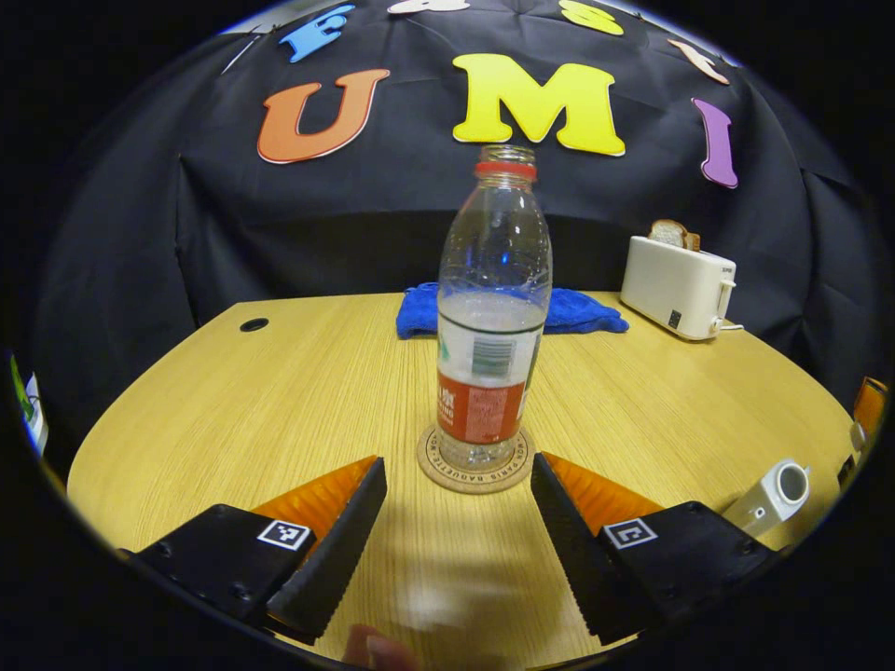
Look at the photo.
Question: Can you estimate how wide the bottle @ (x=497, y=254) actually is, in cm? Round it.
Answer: 5

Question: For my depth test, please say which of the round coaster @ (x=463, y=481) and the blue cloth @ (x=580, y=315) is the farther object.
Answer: blue cloth

